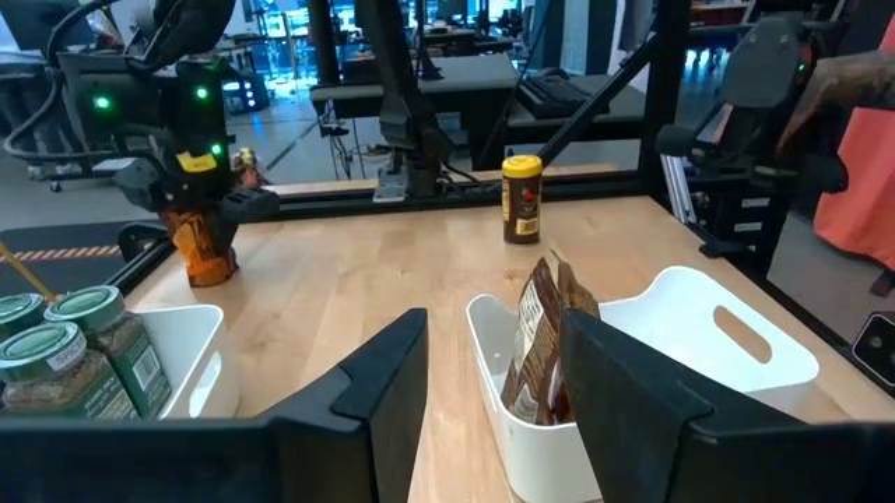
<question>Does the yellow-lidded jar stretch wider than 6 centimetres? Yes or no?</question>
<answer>No.</answer>
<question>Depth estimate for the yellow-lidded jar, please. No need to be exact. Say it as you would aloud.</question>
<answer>Fifty-five centimetres.</answer>
